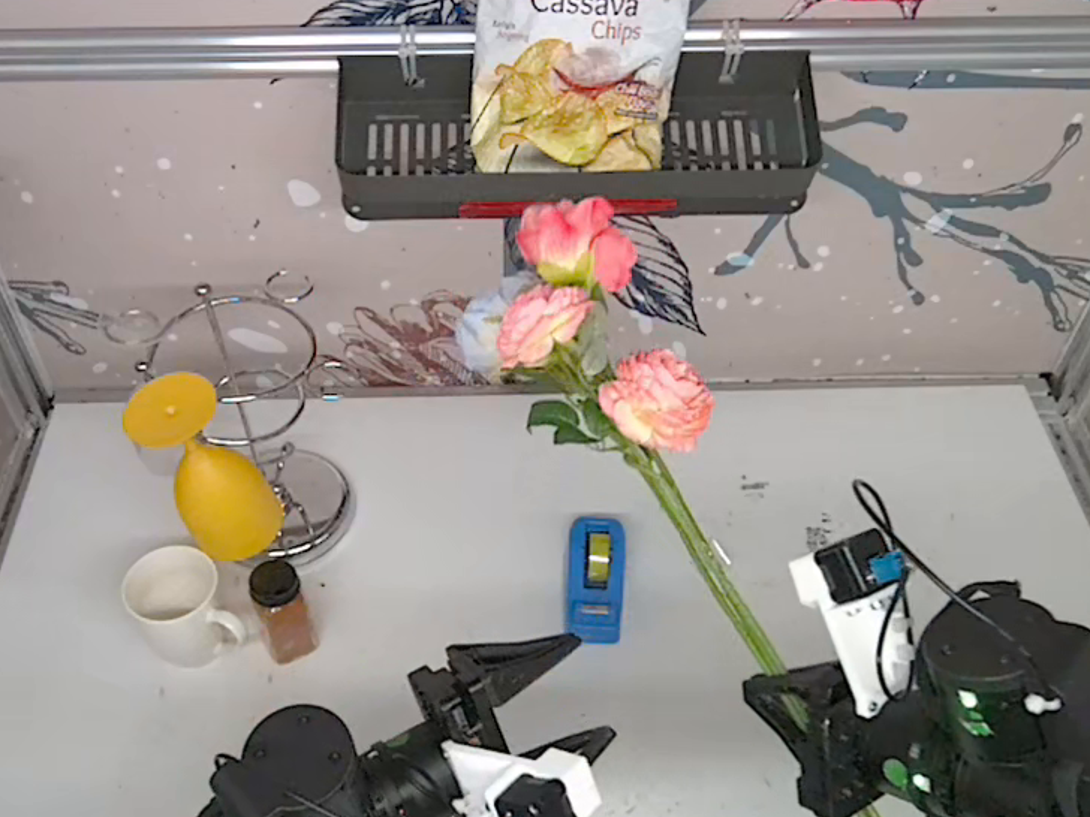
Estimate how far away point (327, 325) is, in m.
1.22
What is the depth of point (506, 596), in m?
1.06
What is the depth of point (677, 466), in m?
0.71
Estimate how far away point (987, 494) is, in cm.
114.4
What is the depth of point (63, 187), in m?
1.08
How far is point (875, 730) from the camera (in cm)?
56.9
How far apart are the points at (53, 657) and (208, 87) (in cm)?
55.3
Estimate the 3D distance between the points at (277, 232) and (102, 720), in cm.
51.4
